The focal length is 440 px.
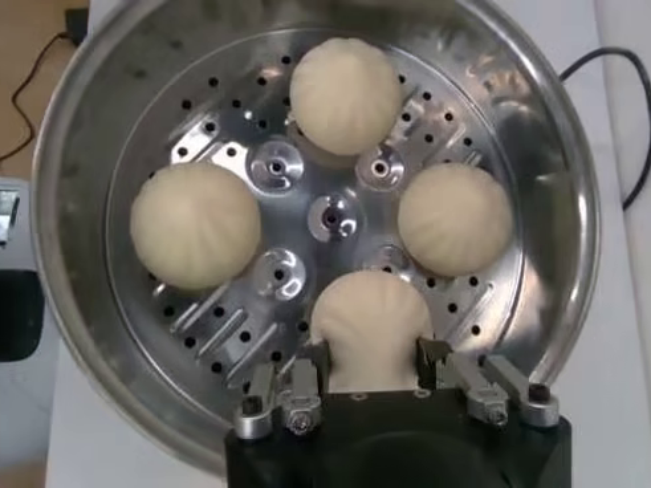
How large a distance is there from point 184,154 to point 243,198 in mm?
60

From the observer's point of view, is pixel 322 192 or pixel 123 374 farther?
pixel 322 192

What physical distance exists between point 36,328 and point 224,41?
78.2 cm

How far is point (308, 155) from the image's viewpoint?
30.5cm

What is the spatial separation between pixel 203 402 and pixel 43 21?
139.1 centimetres

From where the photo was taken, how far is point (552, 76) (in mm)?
259

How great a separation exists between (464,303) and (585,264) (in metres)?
0.083

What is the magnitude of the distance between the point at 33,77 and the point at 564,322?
55.46 inches

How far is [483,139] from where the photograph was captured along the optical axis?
0.304 meters

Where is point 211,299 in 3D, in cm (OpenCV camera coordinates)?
(-7.1, 3.5, 27.9)

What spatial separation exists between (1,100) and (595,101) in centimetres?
135.4

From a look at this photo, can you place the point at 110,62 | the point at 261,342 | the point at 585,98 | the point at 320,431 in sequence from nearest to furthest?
the point at 320,431
the point at 110,62
the point at 261,342
the point at 585,98

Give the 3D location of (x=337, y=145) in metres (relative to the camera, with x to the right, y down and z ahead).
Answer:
(0.008, -0.061, 0.273)

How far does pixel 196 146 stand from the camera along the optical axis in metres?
0.301

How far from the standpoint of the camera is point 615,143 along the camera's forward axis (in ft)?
1.645

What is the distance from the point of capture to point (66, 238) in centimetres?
22.4

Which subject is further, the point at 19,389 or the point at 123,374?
the point at 19,389

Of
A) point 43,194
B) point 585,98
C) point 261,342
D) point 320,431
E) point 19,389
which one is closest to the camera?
point 320,431

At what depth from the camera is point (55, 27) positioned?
1240 mm

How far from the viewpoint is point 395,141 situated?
31.1 centimetres

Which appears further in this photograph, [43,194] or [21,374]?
[21,374]

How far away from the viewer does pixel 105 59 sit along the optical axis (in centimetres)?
23.2

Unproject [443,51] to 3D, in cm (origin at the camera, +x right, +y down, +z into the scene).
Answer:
(8.2, -13.3, 29.9)
